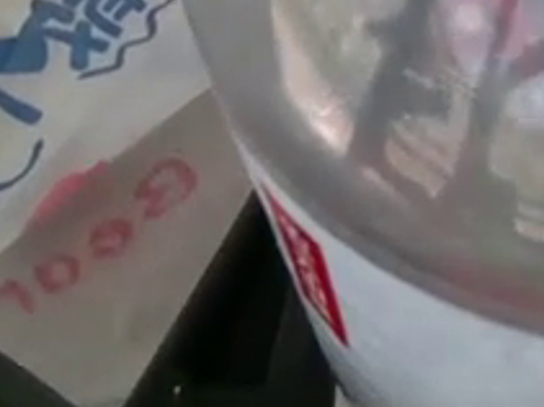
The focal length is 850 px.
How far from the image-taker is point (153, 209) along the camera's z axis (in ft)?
0.727

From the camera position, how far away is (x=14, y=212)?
0.200 metres

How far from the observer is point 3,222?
0.200 metres

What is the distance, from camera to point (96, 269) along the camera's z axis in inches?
8.59

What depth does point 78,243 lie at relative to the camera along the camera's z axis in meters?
0.221

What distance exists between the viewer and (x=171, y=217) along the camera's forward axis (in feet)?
0.719

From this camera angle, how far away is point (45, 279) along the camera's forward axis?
8.59 inches

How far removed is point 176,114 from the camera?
0.736 feet

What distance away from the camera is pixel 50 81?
0.658ft
